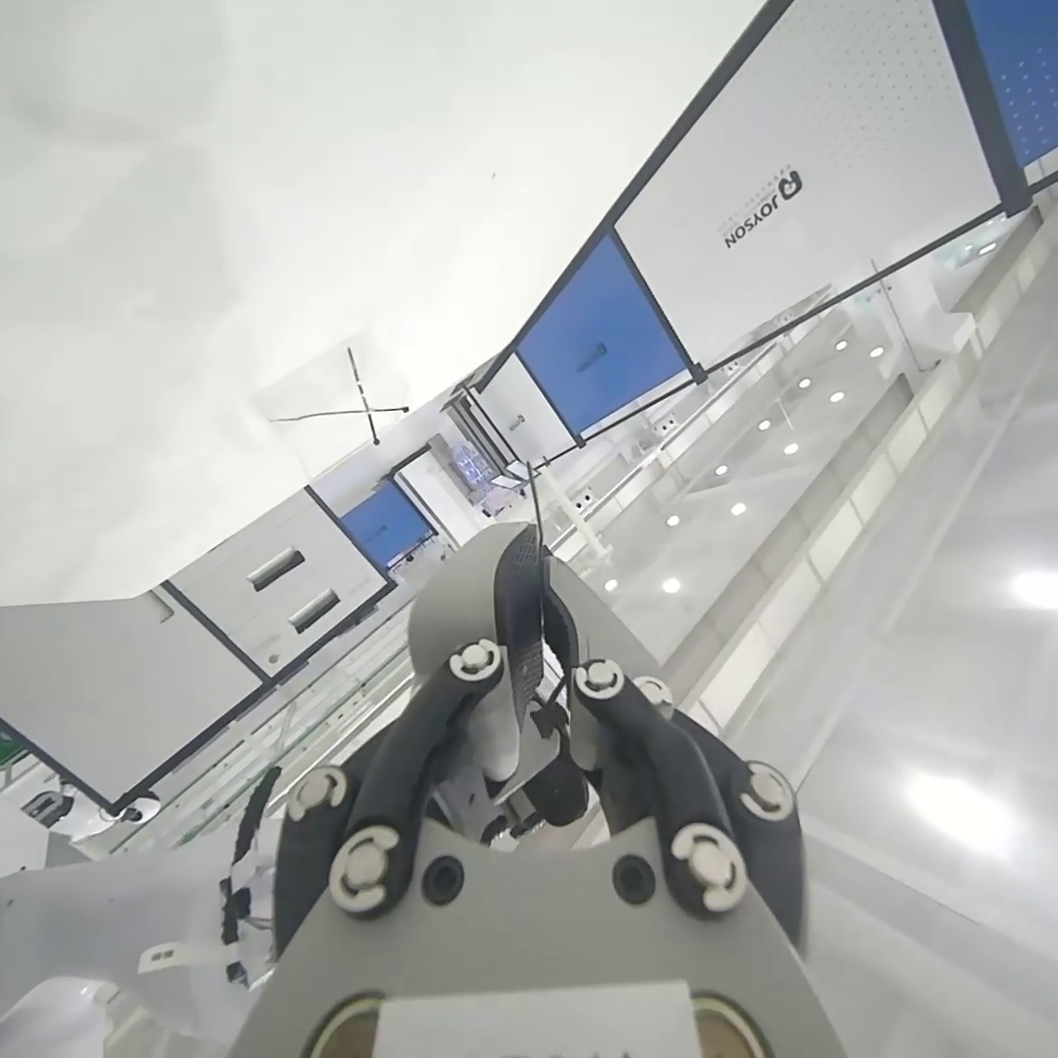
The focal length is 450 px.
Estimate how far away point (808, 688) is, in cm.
385.1
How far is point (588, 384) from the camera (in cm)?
292.4
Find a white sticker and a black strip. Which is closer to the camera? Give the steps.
White sticker: pixel (623, 1019), depth ≈ 4.8 cm
Black strip: pixel (694, 369), depth ≈ 241.6 cm
Compare the depths: 4.8 < 241.6
Closer to the camera: white sticker
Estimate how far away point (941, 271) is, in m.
4.51
